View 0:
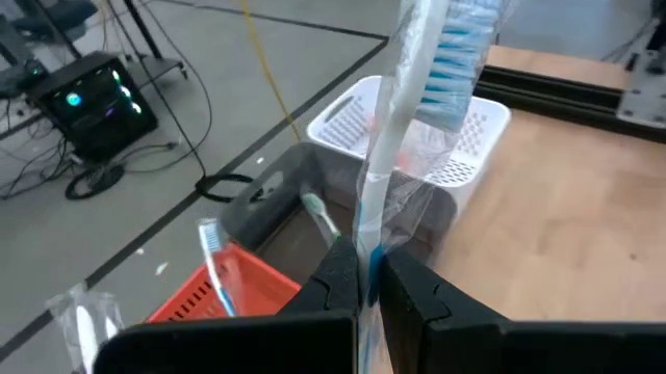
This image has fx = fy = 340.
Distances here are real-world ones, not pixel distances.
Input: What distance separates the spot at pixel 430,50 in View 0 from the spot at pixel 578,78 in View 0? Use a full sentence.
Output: The spot at pixel 430,50 in View 0 and the spot at pixel 578,78 in View 0 sit about 0.6 metres from each other.
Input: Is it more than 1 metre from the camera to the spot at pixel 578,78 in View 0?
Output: no
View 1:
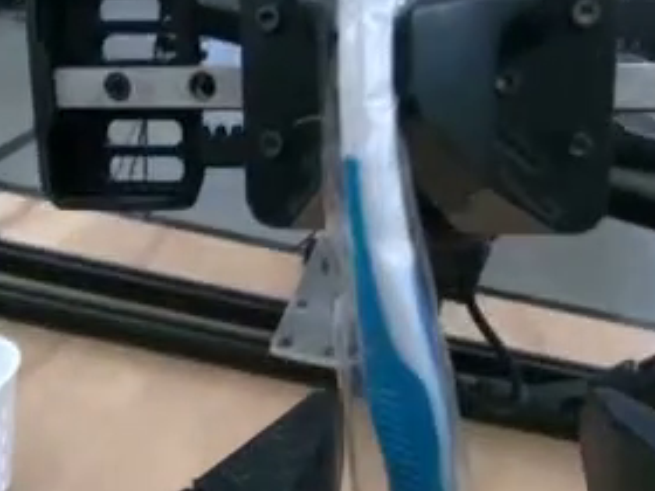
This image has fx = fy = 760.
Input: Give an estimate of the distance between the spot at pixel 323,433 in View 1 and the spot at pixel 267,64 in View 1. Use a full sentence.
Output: The distance separating the spot at pixel 323,433 in View 1 and the spot at pixel 267,64 in View 1 is roughly 0.1 metres.
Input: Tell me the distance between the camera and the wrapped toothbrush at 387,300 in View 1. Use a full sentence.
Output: The wrapped toothbrush at 387,300 in View 1 has a depth from the camera of 0.1 metres.
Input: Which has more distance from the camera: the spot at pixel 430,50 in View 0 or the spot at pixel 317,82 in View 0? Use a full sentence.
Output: Out of the spot at pixel 317,82 in View 0 and the spot at pixel 430,50 in View 0, the one further from the camera is the spot at pixel 317,82 in View 0.
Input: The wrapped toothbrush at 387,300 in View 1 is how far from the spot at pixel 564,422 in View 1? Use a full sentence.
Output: The distance from the spot at pixel 564,422 in View 1 to the wrapped toothbrush at 387,300 in View 1 is 0.5 metres.
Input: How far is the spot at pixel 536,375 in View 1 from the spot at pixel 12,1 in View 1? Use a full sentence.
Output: From the spot at pixel 536,375 in View 1 to the spot at pixel 12,1 in View 1 it is 4.6 metres.
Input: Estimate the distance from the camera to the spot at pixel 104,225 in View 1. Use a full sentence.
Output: The estimated depth of the spot at pixel 104,225 in View 1 from the camera is 0.7 metres.
